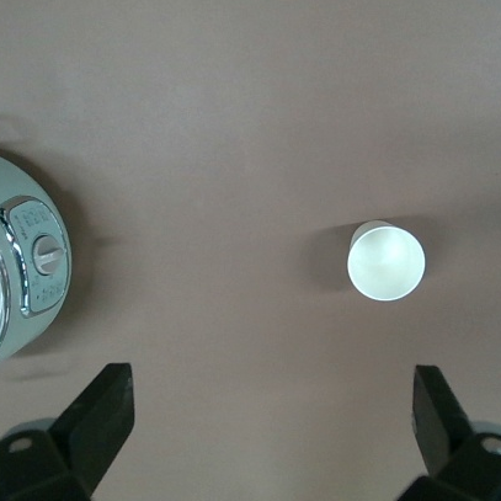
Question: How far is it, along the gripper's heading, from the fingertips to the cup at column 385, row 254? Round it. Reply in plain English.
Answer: The cup at column 385, row 254 lies ahead of the gripper tips, along the gripper axis, by 35 centimeters.

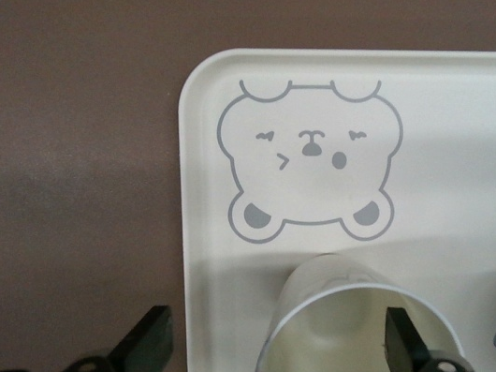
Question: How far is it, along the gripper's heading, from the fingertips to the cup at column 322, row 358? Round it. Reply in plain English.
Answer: The cup at column 322, row 358 lies ahead of the gripper tips, along the gripper axis, by 4 centimeters.

